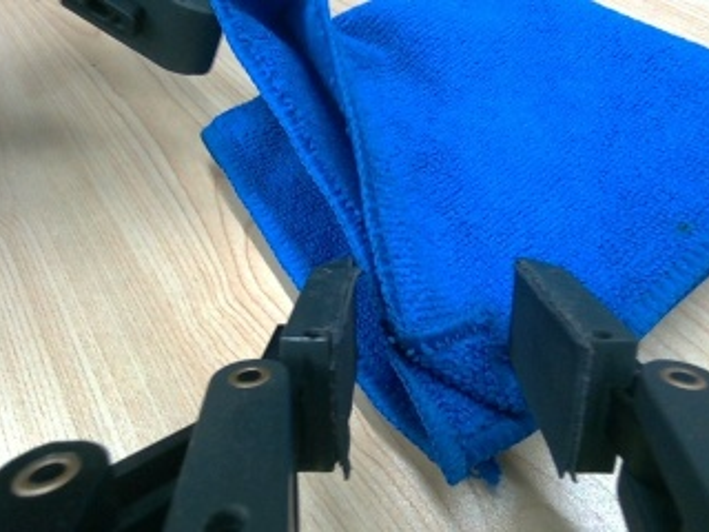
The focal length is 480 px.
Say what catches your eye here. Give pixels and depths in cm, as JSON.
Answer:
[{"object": "cloth", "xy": [590, 142], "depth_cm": 13.7}]

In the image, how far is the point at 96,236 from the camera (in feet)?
0.594

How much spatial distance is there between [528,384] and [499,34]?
0.434 ft

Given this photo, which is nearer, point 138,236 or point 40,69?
point 138,236

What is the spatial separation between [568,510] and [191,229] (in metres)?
0.142

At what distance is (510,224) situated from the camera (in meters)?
0.123

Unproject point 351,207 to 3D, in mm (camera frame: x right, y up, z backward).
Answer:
(-1, 14, -116)

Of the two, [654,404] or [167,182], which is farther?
[167,182]

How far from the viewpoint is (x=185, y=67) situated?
140 mm

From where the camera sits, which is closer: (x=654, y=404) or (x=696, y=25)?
(x=654, y=404)

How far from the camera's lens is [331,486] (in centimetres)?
11.7

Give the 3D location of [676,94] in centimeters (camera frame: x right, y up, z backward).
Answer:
(9.4, 5.0, -13.2)

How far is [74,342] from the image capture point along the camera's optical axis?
157mm

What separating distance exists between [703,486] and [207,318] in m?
0.133

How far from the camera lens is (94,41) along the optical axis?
0.854ft

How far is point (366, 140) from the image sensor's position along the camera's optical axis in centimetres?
14.3

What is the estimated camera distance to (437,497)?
11.0 cm

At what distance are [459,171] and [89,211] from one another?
0.139 m
